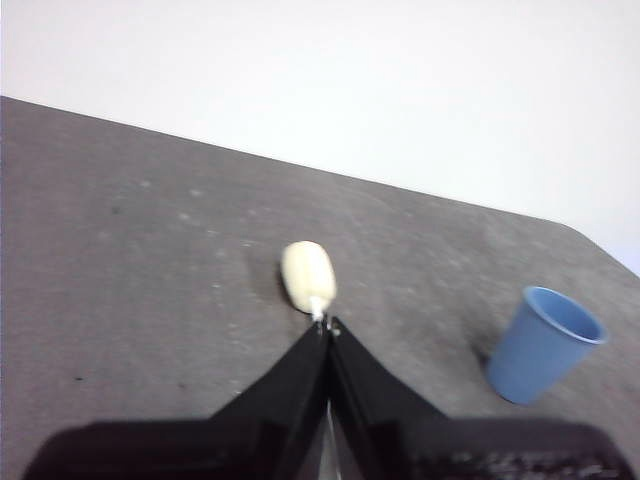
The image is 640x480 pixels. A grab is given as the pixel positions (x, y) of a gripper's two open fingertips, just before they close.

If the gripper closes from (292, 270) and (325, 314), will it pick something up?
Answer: No

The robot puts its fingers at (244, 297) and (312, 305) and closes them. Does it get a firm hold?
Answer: No

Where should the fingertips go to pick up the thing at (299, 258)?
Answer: [[271, 279], [337, 280]]

